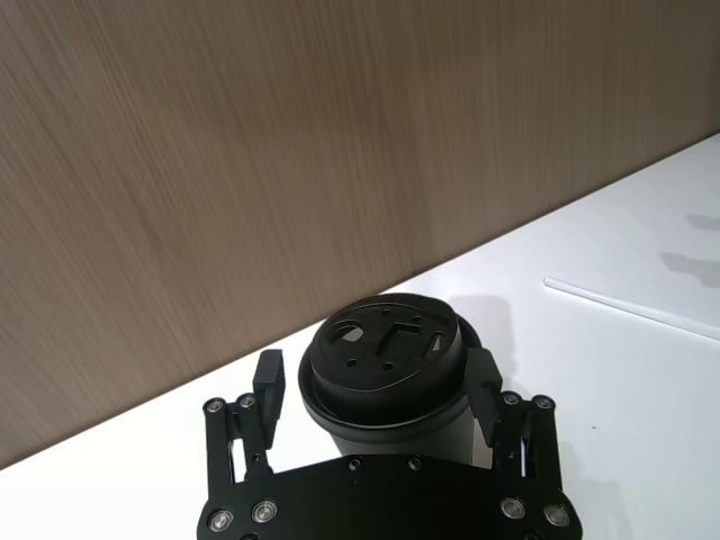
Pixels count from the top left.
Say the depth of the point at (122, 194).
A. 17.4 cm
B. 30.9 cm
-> B
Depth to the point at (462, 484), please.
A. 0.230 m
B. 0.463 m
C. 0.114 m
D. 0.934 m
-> C
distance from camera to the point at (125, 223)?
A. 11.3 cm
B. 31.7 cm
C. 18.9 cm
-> B
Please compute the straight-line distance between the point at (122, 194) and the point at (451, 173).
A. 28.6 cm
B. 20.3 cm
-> A
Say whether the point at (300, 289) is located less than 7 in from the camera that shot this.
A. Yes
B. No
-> B
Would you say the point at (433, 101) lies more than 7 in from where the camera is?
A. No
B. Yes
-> B
